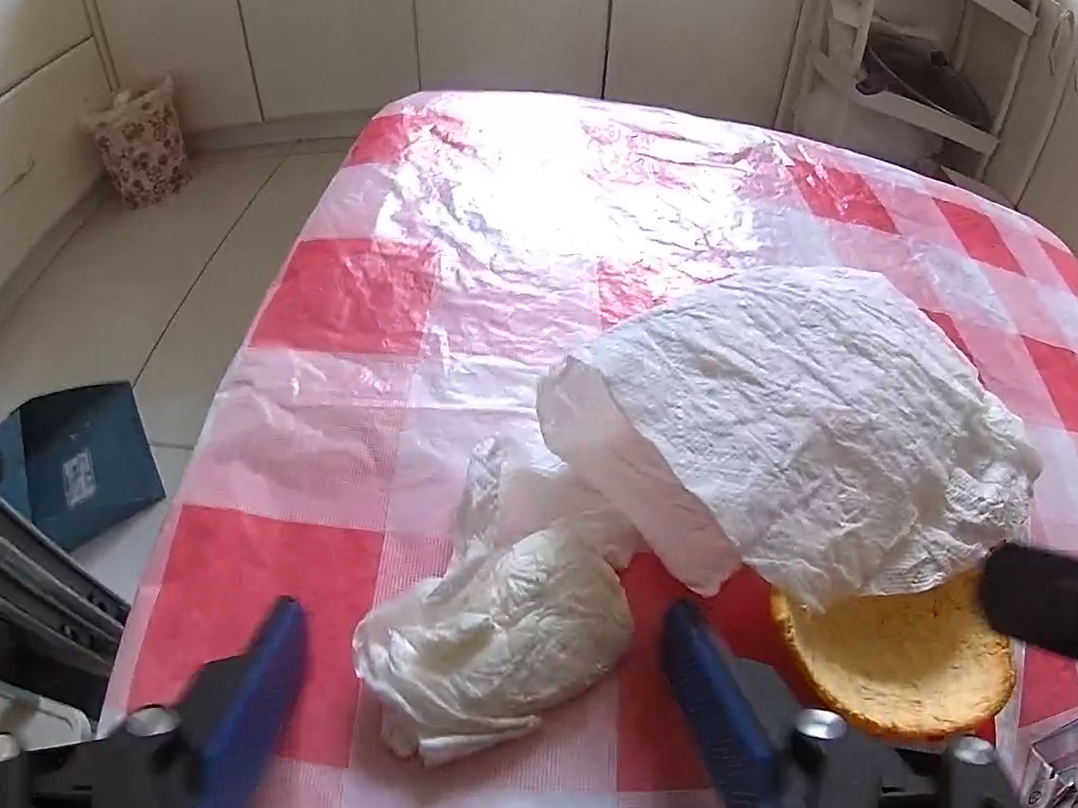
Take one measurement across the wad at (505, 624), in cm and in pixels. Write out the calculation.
True size: about 4.0 cm
Opposite edges: (434, 576), (594, 683)
Size in pixels = sqrt((594 - 434)^2 + (683 - 576)^2) = 192 px
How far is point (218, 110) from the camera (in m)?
1.04
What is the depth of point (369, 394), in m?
0.16
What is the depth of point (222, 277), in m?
0.88
